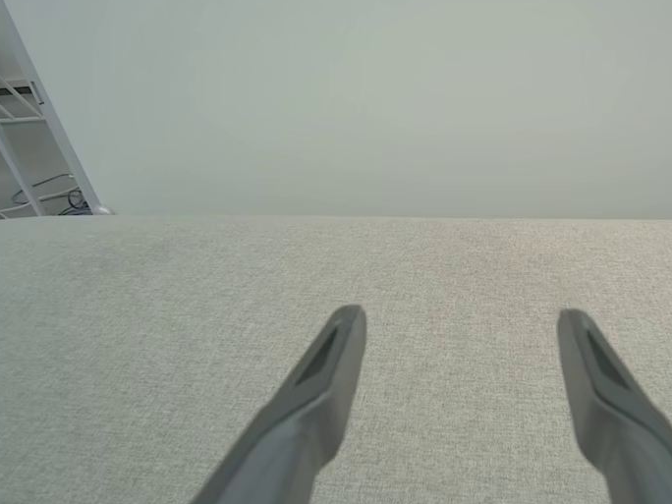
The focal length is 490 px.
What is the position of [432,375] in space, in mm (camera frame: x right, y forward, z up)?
(59, 292, -77)

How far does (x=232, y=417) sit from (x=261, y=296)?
0.118 metres

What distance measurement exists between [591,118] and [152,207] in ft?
2.386

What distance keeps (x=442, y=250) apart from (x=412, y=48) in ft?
1.032

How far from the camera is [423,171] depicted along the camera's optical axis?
69.5 centimetres

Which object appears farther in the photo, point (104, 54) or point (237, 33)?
point (104, 54)

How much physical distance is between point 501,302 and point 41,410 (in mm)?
308

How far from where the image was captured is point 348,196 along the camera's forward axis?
2.506ft

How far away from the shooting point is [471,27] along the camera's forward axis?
1.865ft

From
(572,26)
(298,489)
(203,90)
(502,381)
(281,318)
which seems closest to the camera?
(298,489)

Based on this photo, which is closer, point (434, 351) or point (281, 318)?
point (434, 351)

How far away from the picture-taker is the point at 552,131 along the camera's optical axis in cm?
59.7

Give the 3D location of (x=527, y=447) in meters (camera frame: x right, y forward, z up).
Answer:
(0.100, 0.238, -0.104)

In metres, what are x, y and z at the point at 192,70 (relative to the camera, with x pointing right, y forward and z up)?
(-0.194, 0.738, 0.251)

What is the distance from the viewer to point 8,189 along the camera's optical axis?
1.956 m

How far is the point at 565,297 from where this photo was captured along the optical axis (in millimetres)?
332

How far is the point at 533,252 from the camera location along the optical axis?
39.7 centimetres

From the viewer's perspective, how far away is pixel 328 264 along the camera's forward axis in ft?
1.392

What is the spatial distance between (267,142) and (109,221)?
0.836 feet

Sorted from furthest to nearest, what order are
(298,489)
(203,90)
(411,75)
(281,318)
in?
(203,90)
(411,75)
(281,318)
(298,489)

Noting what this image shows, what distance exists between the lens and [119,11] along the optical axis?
2.383 feet

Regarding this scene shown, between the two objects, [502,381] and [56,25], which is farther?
[56,25]

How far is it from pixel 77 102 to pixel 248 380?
0.698 metres
